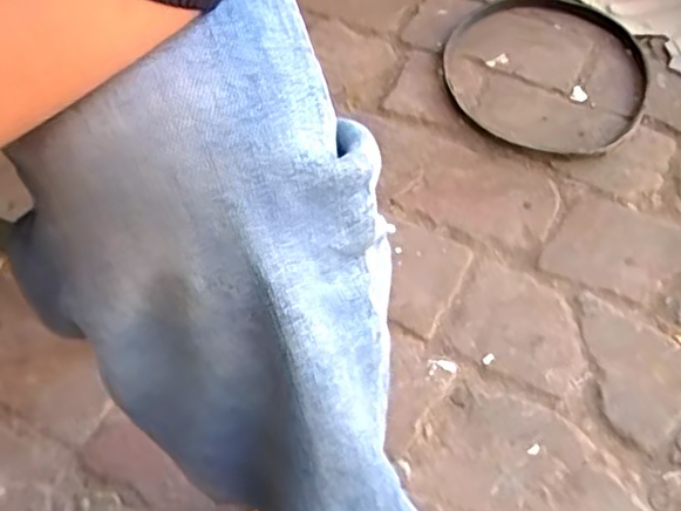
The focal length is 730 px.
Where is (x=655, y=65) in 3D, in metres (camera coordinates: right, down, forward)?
(0.405, -0.245, 0.893)

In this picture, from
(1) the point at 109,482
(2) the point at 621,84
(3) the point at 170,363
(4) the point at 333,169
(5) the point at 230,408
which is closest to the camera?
(4) the point at 333,169

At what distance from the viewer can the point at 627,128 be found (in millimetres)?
845

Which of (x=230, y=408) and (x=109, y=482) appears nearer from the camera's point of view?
(x=230, y=408)

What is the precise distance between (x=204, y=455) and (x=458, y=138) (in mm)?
572

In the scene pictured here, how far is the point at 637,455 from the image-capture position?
0.661 metres

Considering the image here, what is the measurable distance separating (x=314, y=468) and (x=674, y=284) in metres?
0.552

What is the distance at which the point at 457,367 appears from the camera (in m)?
0.715

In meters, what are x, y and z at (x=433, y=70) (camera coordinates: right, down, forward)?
(0.118, -0.236, 0.903)

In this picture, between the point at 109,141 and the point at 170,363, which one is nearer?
the point at 109,141

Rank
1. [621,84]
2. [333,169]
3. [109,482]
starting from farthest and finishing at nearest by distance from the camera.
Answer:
[621,84] → [109,482] → [333,169]

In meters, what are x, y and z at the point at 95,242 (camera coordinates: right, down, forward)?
(-0.081, -0.006, 0.250)

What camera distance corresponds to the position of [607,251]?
0.760 m

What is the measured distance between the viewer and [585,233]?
0.770 metres

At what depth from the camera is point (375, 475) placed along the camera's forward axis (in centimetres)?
34.2

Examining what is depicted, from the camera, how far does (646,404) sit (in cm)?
68.3

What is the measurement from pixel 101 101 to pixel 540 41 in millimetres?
802

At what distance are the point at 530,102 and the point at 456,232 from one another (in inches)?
8.37

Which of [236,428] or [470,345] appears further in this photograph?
[470,345]

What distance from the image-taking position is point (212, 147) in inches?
9.10

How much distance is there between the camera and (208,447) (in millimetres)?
358

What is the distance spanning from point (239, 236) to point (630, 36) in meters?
0.819
